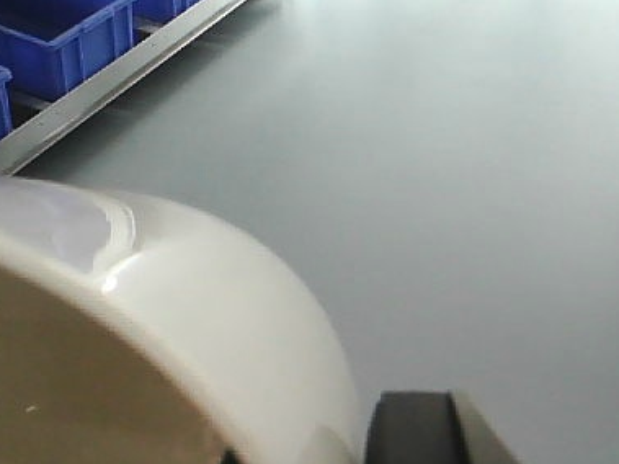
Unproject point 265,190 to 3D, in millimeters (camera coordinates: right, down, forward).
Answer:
(-109, -103, 1984)

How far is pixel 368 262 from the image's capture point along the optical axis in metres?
1.715

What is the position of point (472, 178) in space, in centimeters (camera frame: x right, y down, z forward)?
(39.2, -12.8, 192.2)

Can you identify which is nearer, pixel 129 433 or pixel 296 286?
pixel 296 286

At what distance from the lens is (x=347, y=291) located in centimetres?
164.6

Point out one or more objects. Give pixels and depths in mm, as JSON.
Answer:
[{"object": "white bin", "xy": [157, 356], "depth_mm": 89}]

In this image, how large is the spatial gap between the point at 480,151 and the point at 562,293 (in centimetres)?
56.2

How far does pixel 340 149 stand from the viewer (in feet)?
6.889

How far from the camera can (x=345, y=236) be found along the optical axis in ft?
5.896

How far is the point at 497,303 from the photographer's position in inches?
61.49

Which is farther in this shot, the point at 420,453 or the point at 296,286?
the point at 296,286

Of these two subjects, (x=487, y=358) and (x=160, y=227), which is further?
(x=487, y=358)

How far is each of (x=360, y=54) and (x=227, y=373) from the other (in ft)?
8.293

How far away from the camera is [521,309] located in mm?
1541

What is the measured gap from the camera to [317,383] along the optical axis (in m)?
0.112

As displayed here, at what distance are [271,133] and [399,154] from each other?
37.7cm

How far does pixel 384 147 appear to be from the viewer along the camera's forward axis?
2.083m
